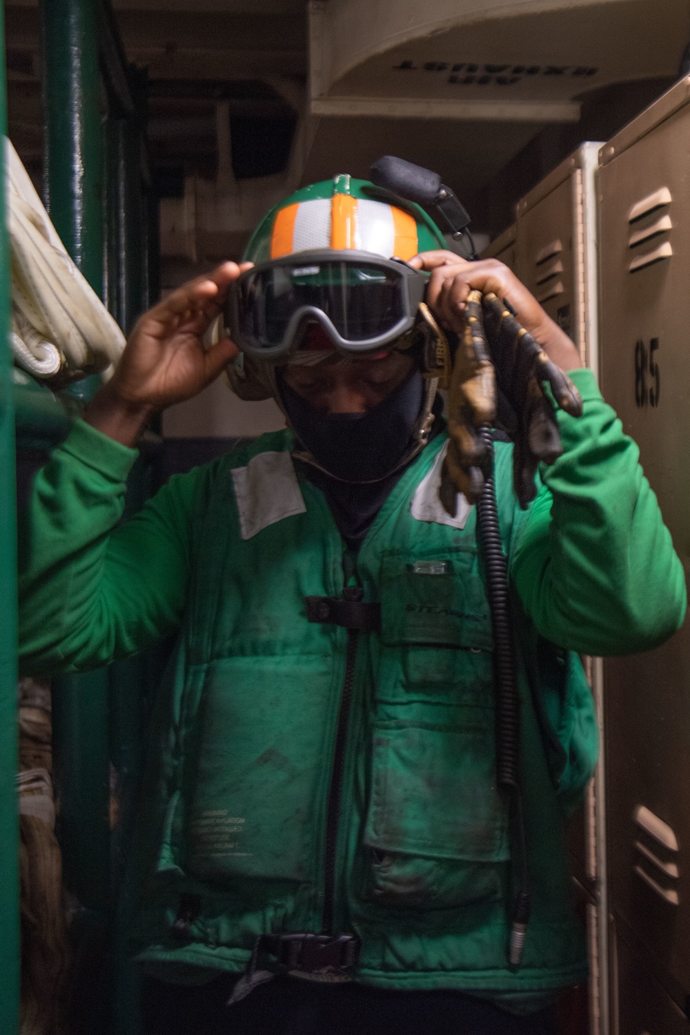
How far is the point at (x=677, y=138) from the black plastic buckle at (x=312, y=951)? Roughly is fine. roughly 91 cm
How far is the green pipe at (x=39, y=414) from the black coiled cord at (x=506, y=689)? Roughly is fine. roughly 50 cm
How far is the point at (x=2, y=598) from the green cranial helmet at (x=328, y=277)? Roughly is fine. roughly 52 cm
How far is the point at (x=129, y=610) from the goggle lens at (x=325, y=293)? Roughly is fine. roughly 37 cm
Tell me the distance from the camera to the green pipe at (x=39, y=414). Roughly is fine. Around 105 cm.
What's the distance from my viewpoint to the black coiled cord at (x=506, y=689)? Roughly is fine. Close to 115 cm.
